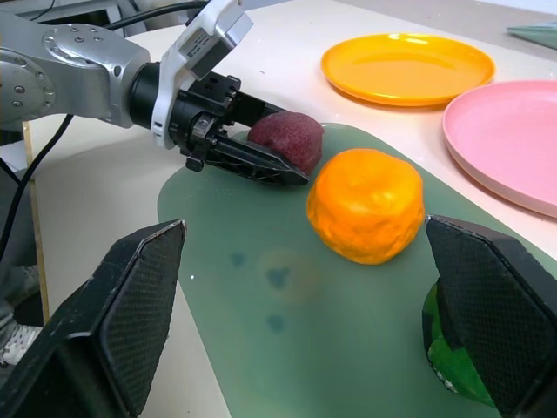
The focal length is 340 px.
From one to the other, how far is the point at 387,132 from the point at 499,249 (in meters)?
0.28

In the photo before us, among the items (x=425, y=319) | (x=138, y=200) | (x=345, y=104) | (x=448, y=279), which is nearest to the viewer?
(x=448, y=279)

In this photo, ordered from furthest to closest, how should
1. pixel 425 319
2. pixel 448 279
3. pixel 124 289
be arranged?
pixel 425 319
pixel 448 279
pixel 124 289

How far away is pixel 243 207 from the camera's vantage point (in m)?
0.27

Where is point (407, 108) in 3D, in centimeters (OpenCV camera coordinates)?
(14.2, -10.6, 36.4)

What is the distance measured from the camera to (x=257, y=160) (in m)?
0.25

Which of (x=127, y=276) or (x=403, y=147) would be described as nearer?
(x=127, y=276)

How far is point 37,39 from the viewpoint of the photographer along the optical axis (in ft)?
0.71

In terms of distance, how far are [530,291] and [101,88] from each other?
0.26 m

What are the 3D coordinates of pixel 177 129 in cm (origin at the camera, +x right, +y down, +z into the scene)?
(-6.8, -5.6, 24.3)

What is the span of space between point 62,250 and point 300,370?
20.0 cm

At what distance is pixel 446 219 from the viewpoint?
0.09 m

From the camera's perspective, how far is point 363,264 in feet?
0.73

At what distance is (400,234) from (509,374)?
12.7 centimetres

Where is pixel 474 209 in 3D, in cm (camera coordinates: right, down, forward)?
(14.5, 0.1, 24.7)

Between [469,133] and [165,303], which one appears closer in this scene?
[165,303]

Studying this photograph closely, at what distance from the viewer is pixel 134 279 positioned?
6.7 centimetres

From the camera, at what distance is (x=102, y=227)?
0.27 m

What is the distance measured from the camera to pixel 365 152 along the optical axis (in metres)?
0.21

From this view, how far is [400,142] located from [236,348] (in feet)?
0.77

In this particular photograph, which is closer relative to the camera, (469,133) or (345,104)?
(469,133)

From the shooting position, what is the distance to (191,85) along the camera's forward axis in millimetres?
242
